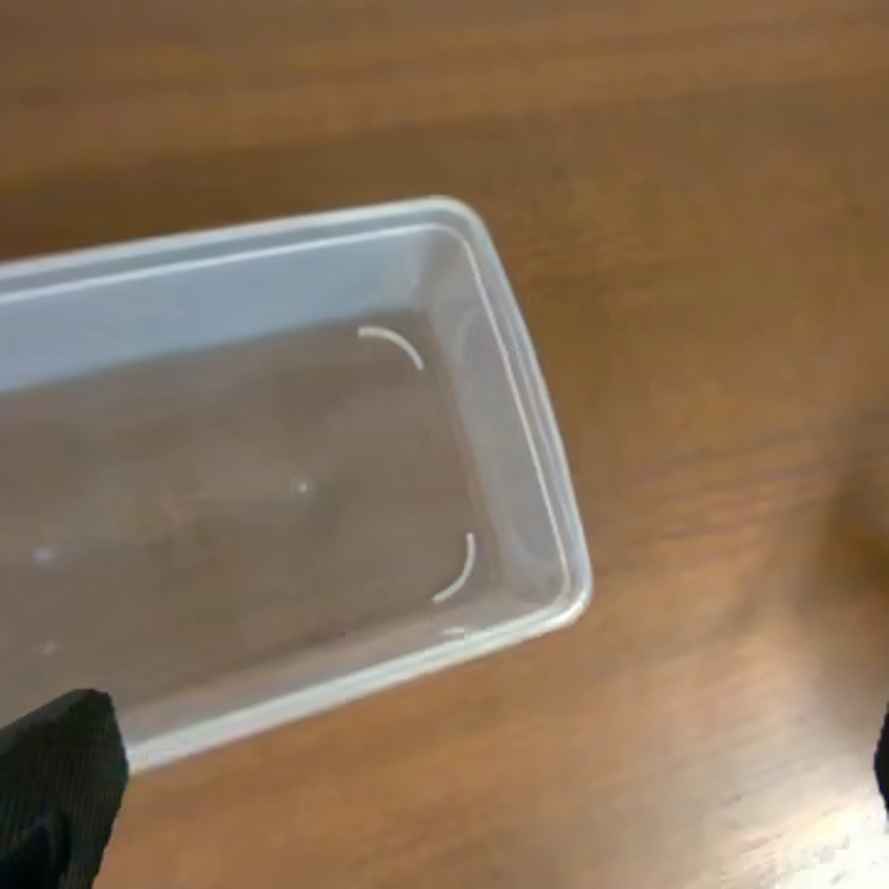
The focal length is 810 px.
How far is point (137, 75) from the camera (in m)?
0.427
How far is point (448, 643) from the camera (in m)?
0.312
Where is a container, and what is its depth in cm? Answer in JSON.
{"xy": [154, 470], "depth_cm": 38.7}
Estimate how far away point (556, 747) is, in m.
0.406
